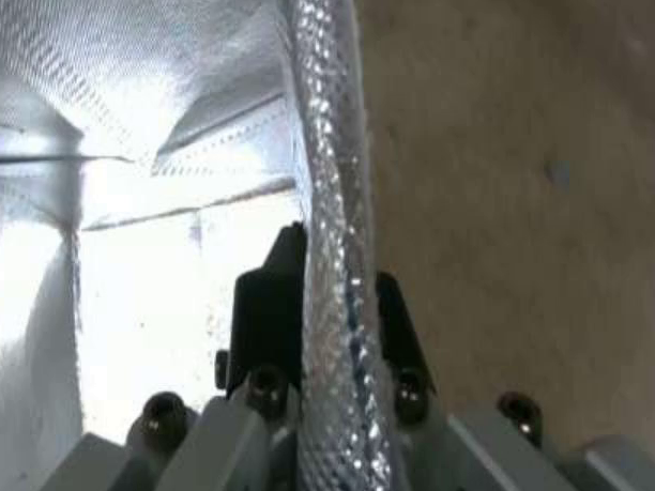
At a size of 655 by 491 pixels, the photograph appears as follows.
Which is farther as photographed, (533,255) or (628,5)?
(628,5)

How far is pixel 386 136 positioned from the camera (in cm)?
63.1

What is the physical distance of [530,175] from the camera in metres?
0.65

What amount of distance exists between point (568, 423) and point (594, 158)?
10.54 inches

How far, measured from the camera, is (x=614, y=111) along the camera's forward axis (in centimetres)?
70.7

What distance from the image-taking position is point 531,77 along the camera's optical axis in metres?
0.71

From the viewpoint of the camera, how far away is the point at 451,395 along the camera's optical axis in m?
0.52

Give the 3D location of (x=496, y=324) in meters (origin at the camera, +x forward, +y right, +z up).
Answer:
(0.558, 0.170, -0.061)

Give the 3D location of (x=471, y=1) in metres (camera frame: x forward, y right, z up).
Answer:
(0.742, 0.195, 0.252)

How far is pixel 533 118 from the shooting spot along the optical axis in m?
0.68

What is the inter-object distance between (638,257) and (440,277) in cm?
23.5

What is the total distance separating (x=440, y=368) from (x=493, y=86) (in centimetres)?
30.9

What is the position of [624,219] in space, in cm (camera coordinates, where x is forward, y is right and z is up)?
(64.4, 34.0, 2.2)

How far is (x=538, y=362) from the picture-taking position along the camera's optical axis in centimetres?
54.9

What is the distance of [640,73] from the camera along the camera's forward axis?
2.426ft

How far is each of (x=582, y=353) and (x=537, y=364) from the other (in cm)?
5.1

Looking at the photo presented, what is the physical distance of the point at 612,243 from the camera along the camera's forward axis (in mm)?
626

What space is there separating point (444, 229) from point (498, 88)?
0.19 metres

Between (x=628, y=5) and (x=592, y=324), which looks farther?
(x=628, y=5)

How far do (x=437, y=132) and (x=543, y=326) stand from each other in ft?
0.67
